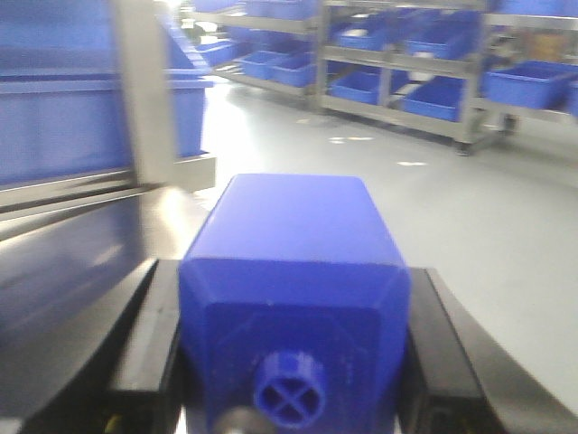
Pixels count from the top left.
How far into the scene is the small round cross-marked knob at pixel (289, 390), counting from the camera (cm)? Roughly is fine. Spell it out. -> eight centimetres
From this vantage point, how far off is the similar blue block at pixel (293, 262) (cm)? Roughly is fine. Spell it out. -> eight centimetres
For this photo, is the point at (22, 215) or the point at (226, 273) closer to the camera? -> the point at (226, 273)
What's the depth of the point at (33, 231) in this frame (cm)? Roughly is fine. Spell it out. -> sixty-two centimetres
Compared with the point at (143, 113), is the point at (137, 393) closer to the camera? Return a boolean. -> true
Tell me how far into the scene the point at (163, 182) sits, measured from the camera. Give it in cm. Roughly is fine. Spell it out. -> seventy-nine centimetres
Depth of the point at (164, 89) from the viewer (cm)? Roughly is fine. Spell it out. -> seventy-four centimetres
